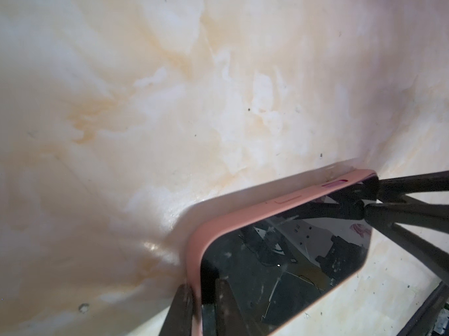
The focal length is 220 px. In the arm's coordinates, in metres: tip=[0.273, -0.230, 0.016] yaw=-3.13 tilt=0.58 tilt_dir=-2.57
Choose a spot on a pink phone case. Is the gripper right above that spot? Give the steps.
Pink phone case: pixel (227, 223)
Going straight down, the gripper lands at: (199, 298)
Error right in the picture ≈ 0.013 m
Error up in the picture ≈ 0.030 m
Picture right, in the arm's axes = (cos(yaw), sin(yaw)) = (cos(-3.13), sin(-3.13)) = (-1.000, -0.012)
Picture up, in the arm's axes = (-sin(yaw), cos(yaw)) = (0.012, -1.000)
Move = error right * picture right + error up * picture up = 0.013 * (-1.000, -0.012) + 0.030 * (0.012, -1.000) = (-0.013, -0.030) m
New position = tip + move = (0.273, -0.230) + (-0.013, -0.030) = (0.260, -0.260) m
Length of the move = sqrt((-0.013)^2 + (-0.030)^2) = 0.033 m
Lined up (within 0.02 m)? 0.033 >= 0.02, so no
